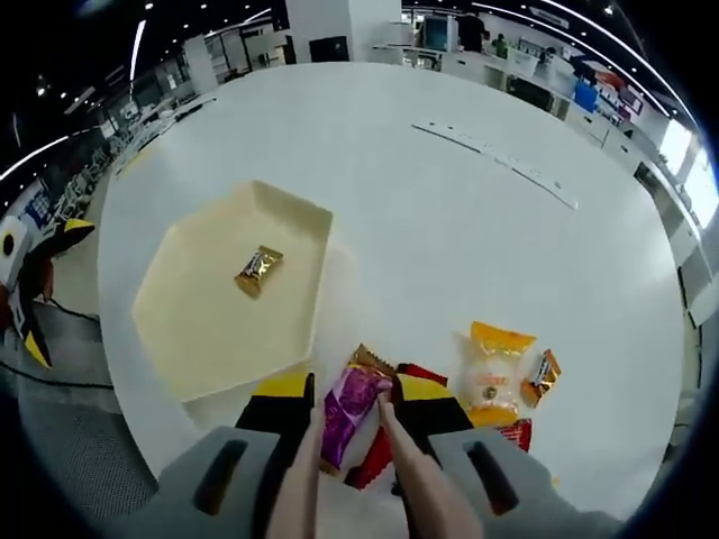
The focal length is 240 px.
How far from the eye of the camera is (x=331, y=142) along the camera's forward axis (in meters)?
0.32

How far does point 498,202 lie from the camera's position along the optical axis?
22.9cm

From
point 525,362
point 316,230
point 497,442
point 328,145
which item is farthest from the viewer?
point 328,145

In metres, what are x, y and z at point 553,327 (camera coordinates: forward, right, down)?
(0.150, 0.173, 0.049)

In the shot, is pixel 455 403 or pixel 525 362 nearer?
pixel 455 403

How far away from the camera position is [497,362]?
0.13 metres

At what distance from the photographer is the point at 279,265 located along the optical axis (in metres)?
0.20

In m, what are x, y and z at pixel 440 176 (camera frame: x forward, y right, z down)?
(0.255, 0.102, -0.114)

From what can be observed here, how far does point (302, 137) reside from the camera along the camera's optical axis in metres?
0.34

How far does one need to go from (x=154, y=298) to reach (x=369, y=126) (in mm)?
387

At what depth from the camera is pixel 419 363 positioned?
0.502ft

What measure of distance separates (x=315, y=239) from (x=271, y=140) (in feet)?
0.87

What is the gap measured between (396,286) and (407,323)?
0.104 feet

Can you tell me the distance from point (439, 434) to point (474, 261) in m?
0.17

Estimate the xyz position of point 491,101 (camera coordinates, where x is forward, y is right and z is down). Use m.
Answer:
(0.442, 0.369, -0.465)

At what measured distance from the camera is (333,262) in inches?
7.97

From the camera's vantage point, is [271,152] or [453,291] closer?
[453,291]

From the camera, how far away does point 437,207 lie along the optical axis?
0.23 metres

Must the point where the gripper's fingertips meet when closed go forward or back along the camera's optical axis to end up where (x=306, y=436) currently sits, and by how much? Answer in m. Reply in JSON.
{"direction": "back", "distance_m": 0.069}

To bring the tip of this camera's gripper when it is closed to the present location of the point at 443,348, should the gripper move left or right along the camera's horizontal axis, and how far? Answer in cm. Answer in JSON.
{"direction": "right", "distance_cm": 5.2}

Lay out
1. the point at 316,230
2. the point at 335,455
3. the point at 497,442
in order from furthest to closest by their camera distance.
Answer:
1. the point at 316,230
2. the point at 335,455
3. the point at 497,442

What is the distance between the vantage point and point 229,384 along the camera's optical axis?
14.8cm

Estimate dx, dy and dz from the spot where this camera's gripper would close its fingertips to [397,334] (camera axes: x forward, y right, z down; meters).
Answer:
(0.038, 0.018, -0.010)

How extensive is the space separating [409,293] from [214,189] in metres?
0.30

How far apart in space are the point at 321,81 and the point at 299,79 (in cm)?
16.0

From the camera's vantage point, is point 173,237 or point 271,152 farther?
point 271,152

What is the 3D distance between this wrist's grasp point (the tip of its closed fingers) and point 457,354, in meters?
0.07
